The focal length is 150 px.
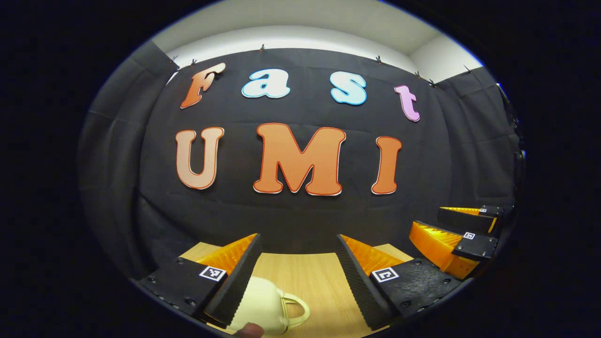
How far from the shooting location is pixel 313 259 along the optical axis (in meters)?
0.603

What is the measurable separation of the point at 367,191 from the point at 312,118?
1.457 ft

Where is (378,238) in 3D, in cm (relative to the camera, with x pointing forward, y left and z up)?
(66.2, -43.2, -43.0)

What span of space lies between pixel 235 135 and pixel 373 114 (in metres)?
0.634

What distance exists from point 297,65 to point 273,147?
1.562 ft

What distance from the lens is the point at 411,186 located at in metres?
0.650

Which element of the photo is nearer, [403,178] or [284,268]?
[284,268]

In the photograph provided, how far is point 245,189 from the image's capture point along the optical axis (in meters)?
0.582

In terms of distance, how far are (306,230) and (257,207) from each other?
0.247 meters

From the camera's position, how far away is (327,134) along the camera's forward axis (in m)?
0.586

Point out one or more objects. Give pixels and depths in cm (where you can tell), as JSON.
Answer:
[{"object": "black cloth wall", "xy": [300, 216], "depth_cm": 61.2}, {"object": "loop handle", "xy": [306, 314]}, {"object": "wooden table", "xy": [310, 281], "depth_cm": 42.3}]

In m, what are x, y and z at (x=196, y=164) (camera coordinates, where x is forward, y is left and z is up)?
(0.551, 0.464, 0.032)

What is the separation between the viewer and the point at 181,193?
0.555 metres

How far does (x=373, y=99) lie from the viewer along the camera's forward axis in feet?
1.939

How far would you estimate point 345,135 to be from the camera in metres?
0.592

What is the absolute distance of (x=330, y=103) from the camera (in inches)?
22.61
